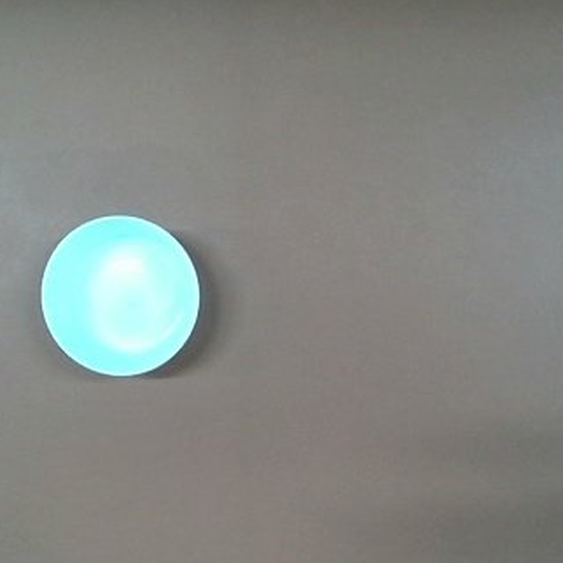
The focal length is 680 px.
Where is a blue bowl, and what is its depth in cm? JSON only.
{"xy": [121, 291], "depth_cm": 54.0}
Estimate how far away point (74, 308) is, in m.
0.529
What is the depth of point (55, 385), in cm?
55.4
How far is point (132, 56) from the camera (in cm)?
52.9
